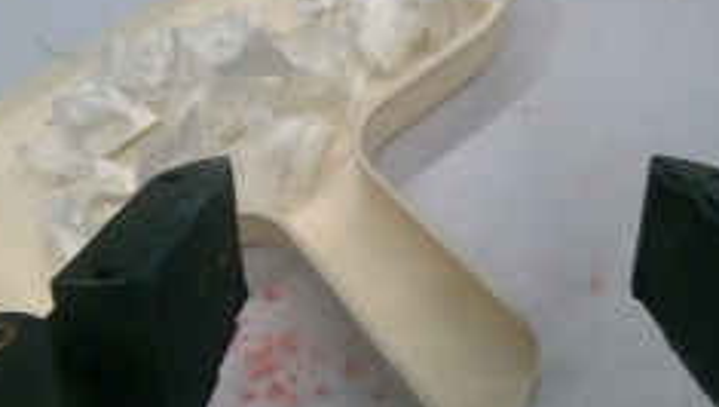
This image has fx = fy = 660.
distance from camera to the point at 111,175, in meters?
0.186 m.
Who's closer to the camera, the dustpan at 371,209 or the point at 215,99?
The dustpan at 371,209.
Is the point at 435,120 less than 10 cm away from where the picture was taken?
No.
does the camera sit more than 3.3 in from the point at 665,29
Yes.
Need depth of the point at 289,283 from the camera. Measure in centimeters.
16.3 cm.
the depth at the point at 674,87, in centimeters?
17.0 cm.
